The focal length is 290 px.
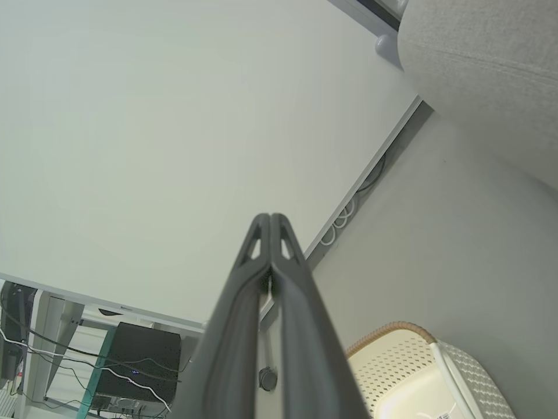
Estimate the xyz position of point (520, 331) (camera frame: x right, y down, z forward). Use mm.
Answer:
(352, 179, 406)

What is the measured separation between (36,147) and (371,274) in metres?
0.82

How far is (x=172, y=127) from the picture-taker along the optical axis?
0.61m

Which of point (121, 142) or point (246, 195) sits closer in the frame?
point (121, 142)

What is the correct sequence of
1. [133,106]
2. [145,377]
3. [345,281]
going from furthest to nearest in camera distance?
[145,377] → [345,281] → [133,106]

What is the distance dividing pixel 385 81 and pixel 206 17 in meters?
0.40

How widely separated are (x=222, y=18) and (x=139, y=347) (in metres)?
2.04

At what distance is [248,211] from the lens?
75.6 centimetres

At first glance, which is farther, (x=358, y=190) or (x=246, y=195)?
(x=358, y=190)

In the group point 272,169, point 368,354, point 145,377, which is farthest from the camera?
point 145,377

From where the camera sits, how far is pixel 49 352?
39.37 inches

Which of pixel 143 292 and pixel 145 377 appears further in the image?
pixel 145 377

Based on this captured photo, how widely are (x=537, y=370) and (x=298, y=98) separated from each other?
615mm

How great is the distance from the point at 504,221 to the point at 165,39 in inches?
27.42

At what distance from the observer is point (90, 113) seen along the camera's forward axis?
0.57 m

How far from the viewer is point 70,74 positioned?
0.53 metres

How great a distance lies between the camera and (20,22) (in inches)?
18.58

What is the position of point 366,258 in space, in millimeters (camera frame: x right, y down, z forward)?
(226, 128, 745)

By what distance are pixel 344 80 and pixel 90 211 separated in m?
0.68

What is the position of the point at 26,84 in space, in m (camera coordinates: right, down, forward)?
(-0.499, -0.246, 0.524)

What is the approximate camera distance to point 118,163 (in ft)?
2.08

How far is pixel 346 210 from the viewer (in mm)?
893

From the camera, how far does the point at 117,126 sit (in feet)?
1.95
